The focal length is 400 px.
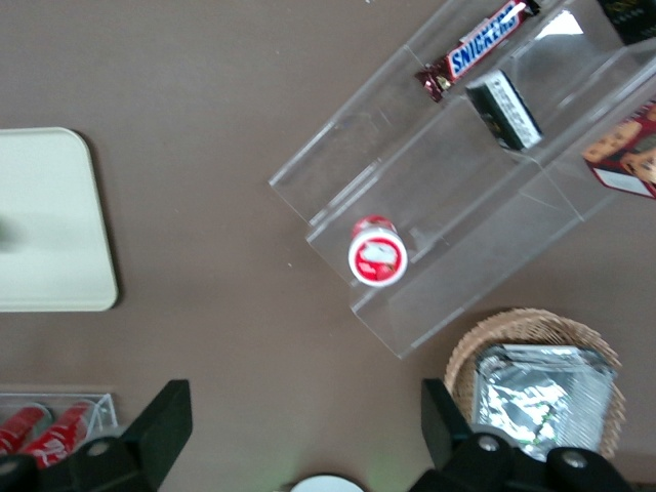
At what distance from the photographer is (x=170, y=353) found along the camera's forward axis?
0.617 m

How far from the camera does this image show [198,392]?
63.4 centimetres

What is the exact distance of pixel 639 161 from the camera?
0.948 ft

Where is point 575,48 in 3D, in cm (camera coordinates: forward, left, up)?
(45.1, -28.0, 22.9)

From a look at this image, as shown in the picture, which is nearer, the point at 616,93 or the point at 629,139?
the point at 629,139

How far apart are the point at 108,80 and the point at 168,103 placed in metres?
0.083

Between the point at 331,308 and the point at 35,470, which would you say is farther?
the point at 331,308

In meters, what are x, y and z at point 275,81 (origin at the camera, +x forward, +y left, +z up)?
(0.498, 0.073, 0.209)

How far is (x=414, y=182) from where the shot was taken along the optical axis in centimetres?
51.9

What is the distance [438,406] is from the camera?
0.375 feet

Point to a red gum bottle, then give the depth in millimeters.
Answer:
(377, 251), 374 millimeters

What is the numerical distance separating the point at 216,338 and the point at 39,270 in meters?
0.284

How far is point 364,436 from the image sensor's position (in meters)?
0.638

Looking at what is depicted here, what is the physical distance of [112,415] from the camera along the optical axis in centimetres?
65.0

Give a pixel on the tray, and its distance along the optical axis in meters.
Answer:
(46, 220), 0.566 meters

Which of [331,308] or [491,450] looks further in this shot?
[331,308]

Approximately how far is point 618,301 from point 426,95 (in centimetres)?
39.3

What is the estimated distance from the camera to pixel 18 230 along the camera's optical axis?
0.573 m

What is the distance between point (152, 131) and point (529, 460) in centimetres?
55.6
